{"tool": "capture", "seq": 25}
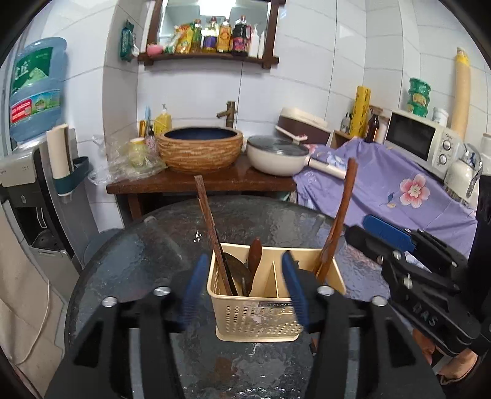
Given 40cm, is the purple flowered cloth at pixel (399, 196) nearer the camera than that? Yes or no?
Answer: No.
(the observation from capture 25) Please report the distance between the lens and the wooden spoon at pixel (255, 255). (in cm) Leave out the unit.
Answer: 20.1
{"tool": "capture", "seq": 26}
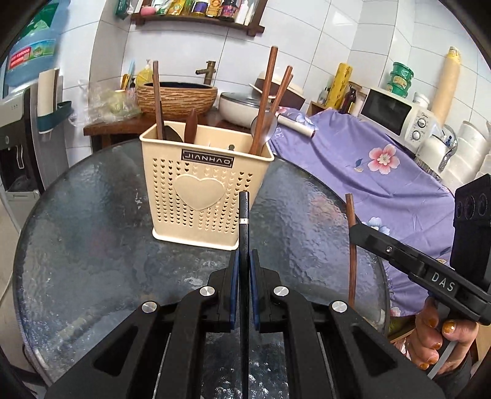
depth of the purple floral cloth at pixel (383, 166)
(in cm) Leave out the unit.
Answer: 66.1
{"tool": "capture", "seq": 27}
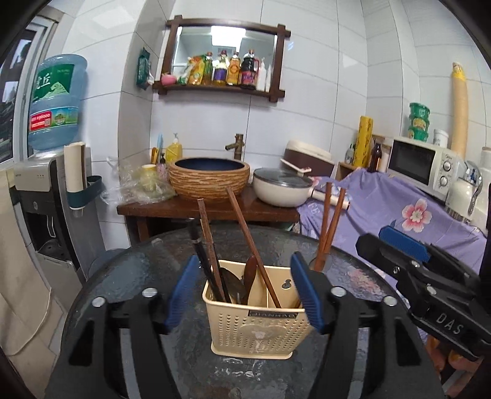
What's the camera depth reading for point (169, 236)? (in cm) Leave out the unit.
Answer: 53.6
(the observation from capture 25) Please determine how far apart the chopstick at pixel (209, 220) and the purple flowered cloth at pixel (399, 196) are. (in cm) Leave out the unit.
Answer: 87.3
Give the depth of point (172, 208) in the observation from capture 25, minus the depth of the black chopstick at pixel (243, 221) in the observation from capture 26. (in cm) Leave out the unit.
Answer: 41.6
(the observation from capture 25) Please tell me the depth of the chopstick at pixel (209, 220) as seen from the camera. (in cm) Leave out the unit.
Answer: 18.5
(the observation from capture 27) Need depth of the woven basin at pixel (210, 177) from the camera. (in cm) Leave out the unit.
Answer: 71.2
